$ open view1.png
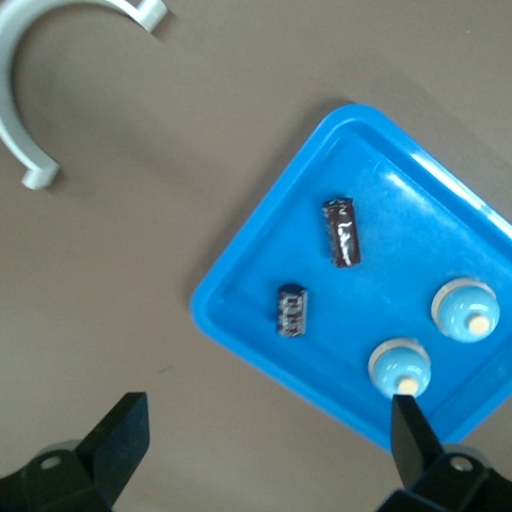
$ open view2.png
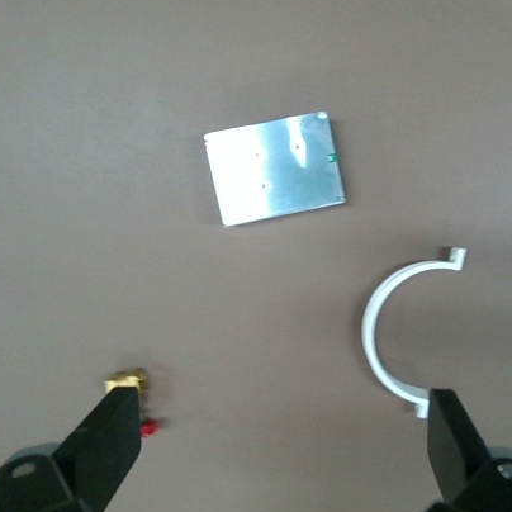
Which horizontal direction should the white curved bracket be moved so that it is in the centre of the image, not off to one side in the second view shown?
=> left
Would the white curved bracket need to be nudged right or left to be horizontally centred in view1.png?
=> right
